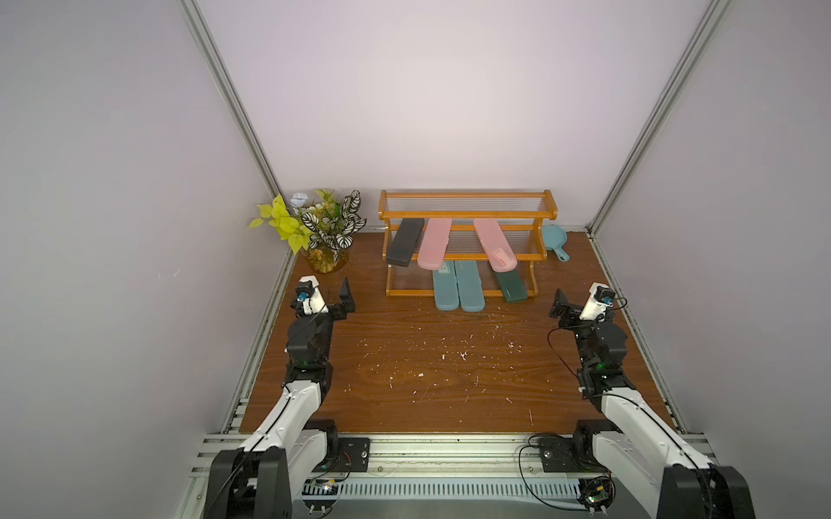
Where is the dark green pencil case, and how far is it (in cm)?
(514, 289), 100.6 cm
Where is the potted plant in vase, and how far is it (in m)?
(320, 230), 0.879 m
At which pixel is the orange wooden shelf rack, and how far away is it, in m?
(492, 241), 0.960 m
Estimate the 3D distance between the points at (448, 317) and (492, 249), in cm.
25.4
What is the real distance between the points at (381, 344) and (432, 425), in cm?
26.1
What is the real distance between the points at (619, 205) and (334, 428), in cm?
113.9
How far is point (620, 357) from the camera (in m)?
0.61
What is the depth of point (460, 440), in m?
0.78
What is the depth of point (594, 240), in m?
1.26
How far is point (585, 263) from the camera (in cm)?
111.9
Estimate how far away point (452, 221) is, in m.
1.02
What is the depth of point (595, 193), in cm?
111.8
